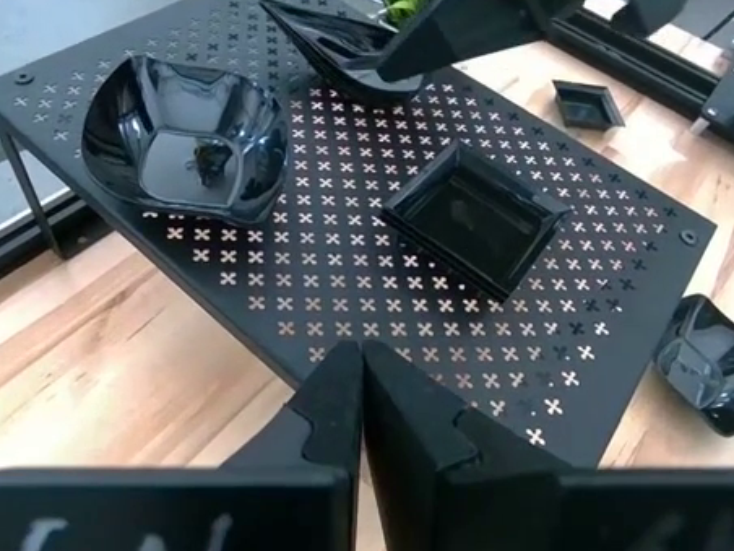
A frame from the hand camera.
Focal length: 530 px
**how far apart the rounded mini plate at 185,129 and the surface at 710,459**
approx. 389 millimeters

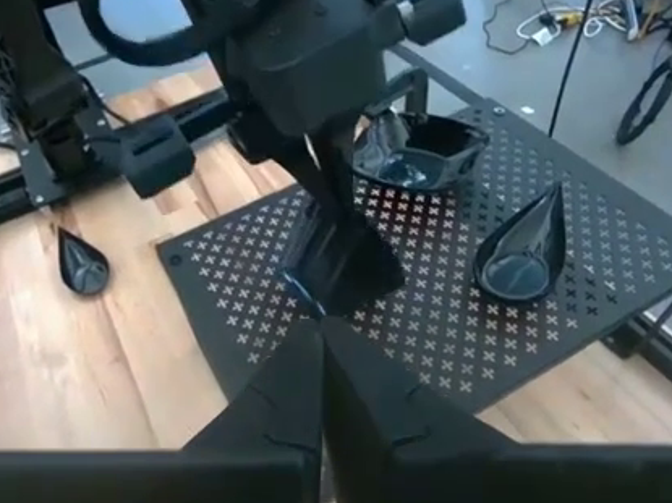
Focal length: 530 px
**how far apart the surface at 76,139 and the rounded plate at 421,149**
approx. 427 millimeters

